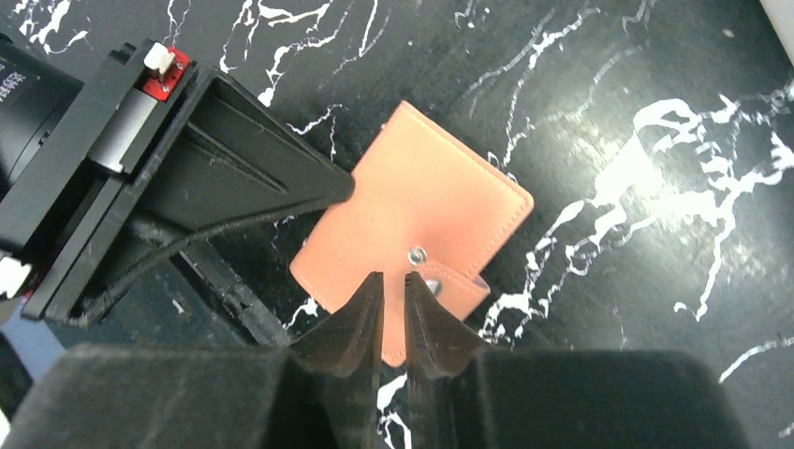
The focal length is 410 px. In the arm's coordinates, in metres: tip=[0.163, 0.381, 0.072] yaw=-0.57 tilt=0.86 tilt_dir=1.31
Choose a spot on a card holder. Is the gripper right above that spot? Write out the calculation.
Card holder: at (436, 206)
Spot straight below the gripper: (421, 264)
Offset right in the image: about 0.007 m
Offset up in the image: about 0.027 m
Image right, in the arm's axes = (cos(yaw), sin(yaw)) = (cos(-0.57), sin(-0.57)) = (0.842, -0.540)
Image up, in the arm's axes = (-sin(yaw), cos(yaw)) = (0.540, 0.842)
Move = offset right * image right + offset up * image up = 0.007 * (0.842, -0.540) + 0.027 * (0.540, 0.842) = (0.020, 0.019) m
New position = tip + move = (0.163, 0.381) + (0.020, 0.019) = (0.183, 0.400) m
Length of the move = sqrt(0.020^2 + 0.019^2) = 0.028 m
Lined up (within 0.02 m)? 0.028 >= 0.02, so no
